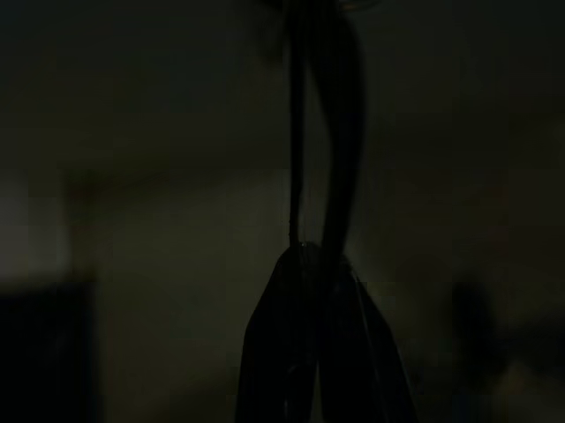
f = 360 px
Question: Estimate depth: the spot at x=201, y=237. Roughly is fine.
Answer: 35 inches.

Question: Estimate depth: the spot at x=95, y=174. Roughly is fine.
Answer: 33 inches.

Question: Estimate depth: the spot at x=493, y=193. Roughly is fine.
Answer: 33 inches.

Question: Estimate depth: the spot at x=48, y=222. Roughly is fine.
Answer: 33 inches.

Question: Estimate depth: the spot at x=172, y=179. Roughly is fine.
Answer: 35 inches.

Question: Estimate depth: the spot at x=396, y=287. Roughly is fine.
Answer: 48 inches.

